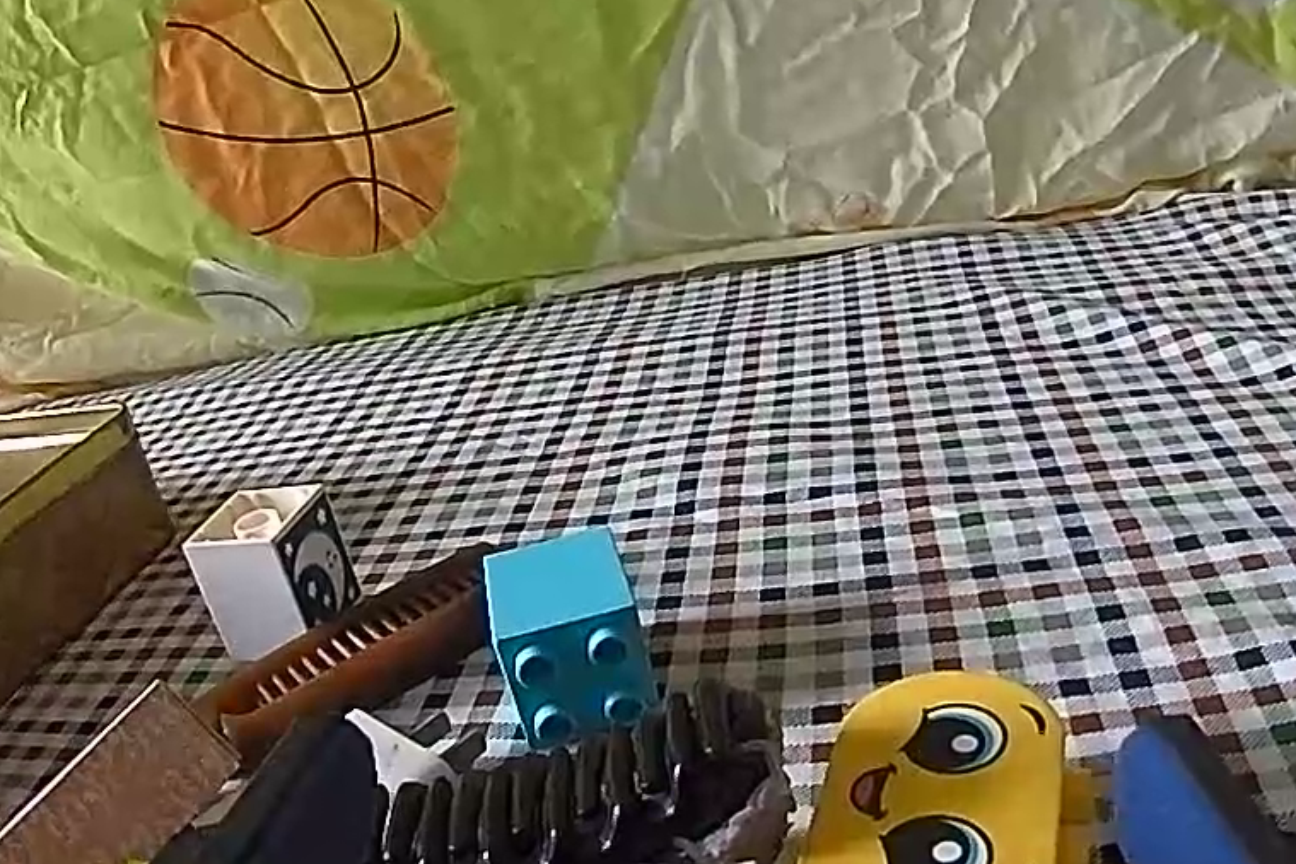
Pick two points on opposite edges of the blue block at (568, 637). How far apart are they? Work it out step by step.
Physical size ≈ 3.1 cm
Opposite edges: (496, 658), (637, 617)
Size in the image = sqrt((637 - 496)^2 + (658 - 617)^2) = 147 px
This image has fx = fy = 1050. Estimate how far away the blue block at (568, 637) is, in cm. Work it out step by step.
Depth = focal length * physical size / size in the image = 1050 * 3.1 / 147 = 22.1 cm
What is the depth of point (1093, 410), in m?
0.332
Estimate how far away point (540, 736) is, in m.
0.218
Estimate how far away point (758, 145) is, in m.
0.488
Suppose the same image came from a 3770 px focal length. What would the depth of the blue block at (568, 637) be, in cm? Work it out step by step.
Depth = focal length * physical size / size in the image = 3770 * 3.1 / 147 = 79.5 cm
